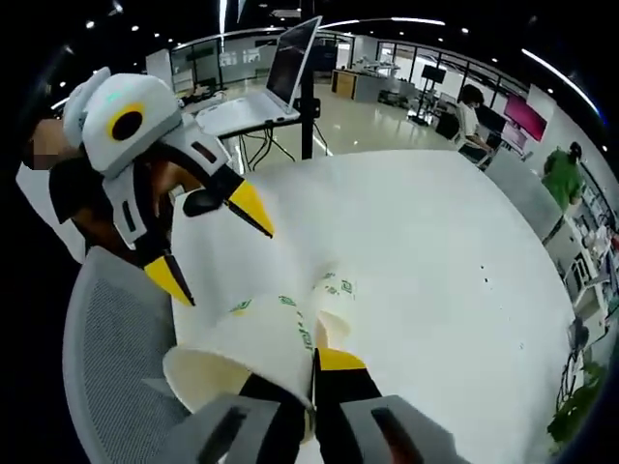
The distance between the camera and the held paper cup at (246, 354) comes out to 0.058 meters.
From the camera's viewpoint, the closer of the point at (298, 246) and the point at (235, 304) is the point at (235, 304).
The photo places the point at (317, 303) at a depth of 0.237 meters.
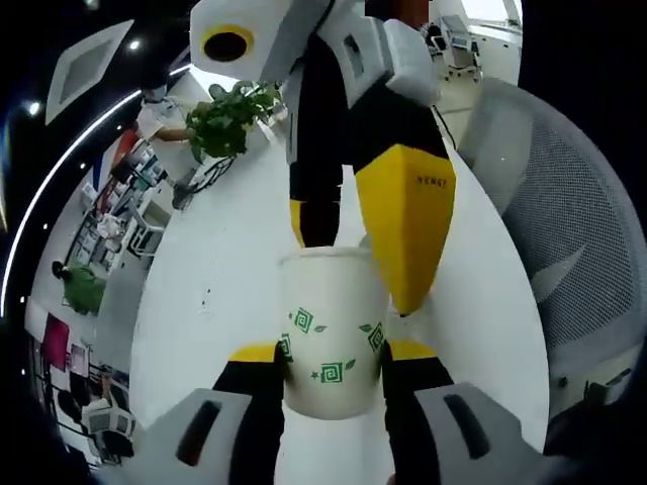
The distance between the camera and the green-patterned paper cup at (334, 328) comes out to 0.085 meters.
From the camera's viewpoint, the closer of the point at (242, 191) and the white table at (233, 253) is the white table at (233, 253).
The photo places the point at (403, 347) at a depth of 0.091 meters.
